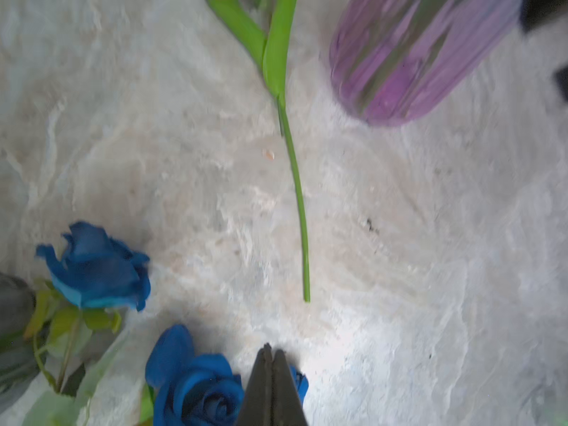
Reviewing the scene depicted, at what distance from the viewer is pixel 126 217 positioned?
0.20 meters

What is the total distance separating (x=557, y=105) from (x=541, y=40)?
0.07 metres

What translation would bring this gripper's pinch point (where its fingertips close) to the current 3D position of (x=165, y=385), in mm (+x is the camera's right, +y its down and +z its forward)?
(-75, 53, 57)

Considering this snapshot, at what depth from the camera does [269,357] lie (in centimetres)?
8.6

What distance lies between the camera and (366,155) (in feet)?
0.77

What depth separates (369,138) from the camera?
0.23 m

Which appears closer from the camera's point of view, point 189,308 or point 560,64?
point 189,308

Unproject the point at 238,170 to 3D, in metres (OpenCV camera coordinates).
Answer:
(-0.042, -0.035, 0.214)

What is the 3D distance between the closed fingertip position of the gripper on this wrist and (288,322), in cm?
12.4

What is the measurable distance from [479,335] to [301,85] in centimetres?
28.7

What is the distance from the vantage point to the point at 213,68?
217 millimetres

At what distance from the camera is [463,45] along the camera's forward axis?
6.18 inches

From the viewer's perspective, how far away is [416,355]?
8.99 inches

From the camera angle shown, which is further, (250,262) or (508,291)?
(508,291)

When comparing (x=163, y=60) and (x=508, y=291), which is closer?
(x=163, y=60)

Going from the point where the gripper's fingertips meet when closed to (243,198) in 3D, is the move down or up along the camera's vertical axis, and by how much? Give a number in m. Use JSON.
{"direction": "up", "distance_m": 0.065}

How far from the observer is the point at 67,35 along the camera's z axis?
0.20m

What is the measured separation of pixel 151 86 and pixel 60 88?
7.3 cm

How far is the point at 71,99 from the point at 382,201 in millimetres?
287

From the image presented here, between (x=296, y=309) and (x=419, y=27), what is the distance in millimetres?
210

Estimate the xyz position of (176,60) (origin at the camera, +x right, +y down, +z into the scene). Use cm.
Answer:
(-9.5, -12.6, 21.2)

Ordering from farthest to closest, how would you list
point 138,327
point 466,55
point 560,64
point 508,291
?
point 560,64, point 508,291, point 138,327, point 466,55

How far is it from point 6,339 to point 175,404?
0.12 m

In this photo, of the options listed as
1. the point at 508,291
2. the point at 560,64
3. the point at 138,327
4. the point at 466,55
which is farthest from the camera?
the point at 560,64

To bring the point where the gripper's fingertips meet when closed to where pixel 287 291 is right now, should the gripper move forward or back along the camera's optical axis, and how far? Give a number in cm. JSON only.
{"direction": "forward", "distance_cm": 12.0}

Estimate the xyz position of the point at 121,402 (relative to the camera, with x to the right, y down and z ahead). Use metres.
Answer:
(-0.132, 0.144, 0.185)

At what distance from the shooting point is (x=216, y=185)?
210 mm
